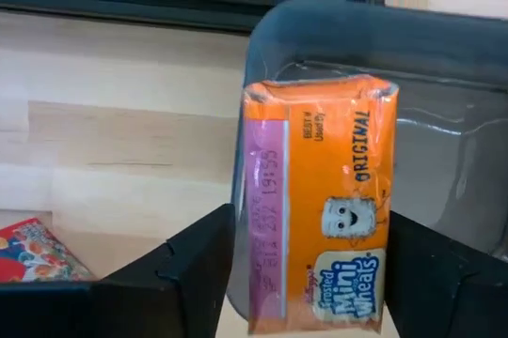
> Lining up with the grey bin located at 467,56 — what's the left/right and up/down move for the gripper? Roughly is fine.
right: 4 inches, then up: 2 inches
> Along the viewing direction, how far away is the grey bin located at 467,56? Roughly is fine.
7 inches
